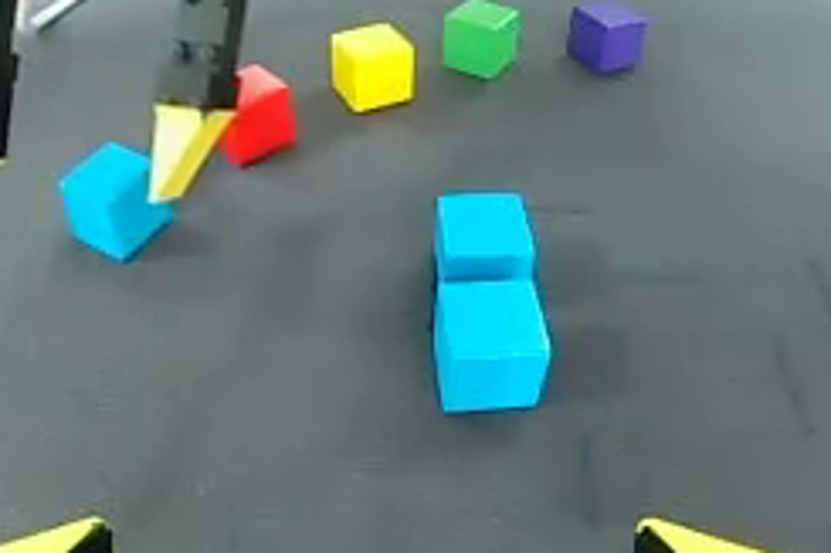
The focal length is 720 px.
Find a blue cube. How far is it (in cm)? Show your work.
Position in the image: (493, 337)
Edge pixels: (488, 284), (495, 409)
Span in pixels = sqrt((495 - 488)^2 + (409 - 284)^2) = 125 px
Physical span: about 3.9 cm
Distance = focal length * physical span / span in pixels = 720 * 3.9 / 125 = 22.5 cm
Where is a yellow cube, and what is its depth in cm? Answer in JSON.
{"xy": [371, 59], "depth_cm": 32.4}
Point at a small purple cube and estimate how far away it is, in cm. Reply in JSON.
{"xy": [605, 42], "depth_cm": 35.8}
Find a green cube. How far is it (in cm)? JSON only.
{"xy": [479, 25], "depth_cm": 34.8}
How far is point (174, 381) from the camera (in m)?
0.230
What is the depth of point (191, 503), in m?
0.200
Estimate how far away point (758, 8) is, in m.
0.455
